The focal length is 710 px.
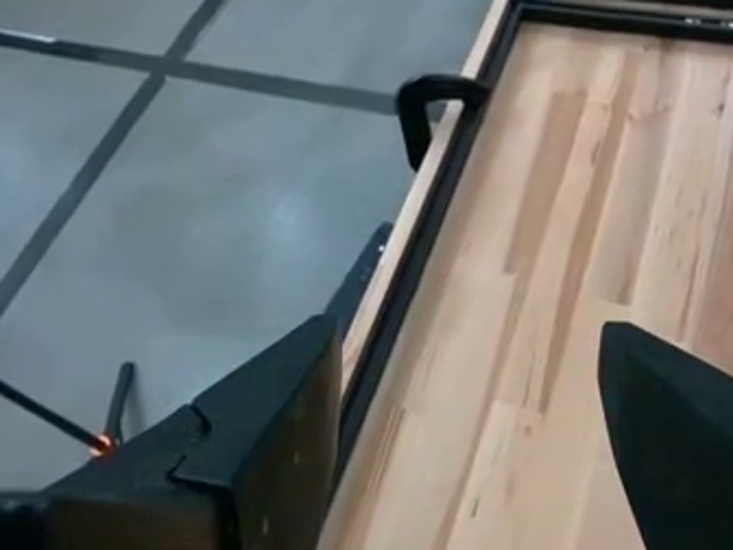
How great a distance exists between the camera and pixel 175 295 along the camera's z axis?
1760 millimetres

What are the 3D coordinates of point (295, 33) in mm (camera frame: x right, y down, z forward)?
(-219, -754, 2188)

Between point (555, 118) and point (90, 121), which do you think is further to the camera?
point (90, 121)

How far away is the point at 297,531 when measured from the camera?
0.09 m

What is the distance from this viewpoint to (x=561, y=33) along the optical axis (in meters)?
0.77

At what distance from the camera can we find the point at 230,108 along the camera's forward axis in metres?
2.07

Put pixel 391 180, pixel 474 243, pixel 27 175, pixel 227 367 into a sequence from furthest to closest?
pixel 27 175
pixel 391 180
pixel 227 367
pixel 474 243

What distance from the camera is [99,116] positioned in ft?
7.08

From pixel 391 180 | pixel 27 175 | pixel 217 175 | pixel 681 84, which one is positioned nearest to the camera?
pixel 681 84

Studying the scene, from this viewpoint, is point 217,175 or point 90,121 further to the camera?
point 90,121

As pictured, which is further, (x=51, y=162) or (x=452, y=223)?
(x=51, y=162)

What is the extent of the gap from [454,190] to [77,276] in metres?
1.42

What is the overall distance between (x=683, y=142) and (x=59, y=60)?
2212 mm

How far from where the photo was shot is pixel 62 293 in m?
1.83

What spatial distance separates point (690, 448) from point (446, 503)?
0.49 metres

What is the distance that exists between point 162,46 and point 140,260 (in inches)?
32.79

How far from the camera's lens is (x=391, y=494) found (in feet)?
1.83

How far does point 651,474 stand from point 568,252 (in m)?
0.56

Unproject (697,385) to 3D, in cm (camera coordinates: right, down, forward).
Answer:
(3.9, 1.3, 8.1)

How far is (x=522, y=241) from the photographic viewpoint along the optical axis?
0.65 meters

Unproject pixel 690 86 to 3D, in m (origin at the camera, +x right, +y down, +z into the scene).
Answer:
(0.333, -0.194, 0.694)

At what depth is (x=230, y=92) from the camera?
6.902 ft

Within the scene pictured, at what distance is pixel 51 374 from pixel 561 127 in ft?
4.67
